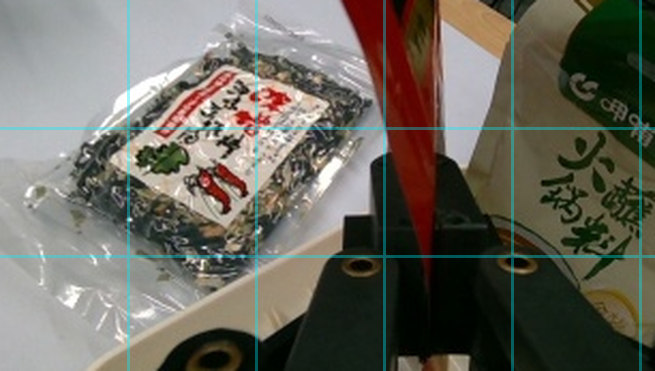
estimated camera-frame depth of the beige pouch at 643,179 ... 158 millimeters
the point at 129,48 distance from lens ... 420 millimeters
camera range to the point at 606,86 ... 155 millimeters
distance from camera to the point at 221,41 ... 407 millimeters
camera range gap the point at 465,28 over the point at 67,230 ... 122 millimeters
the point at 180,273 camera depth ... 275 millimeters
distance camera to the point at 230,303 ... 225 millimeters
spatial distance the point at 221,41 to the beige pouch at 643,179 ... 345 millimeters
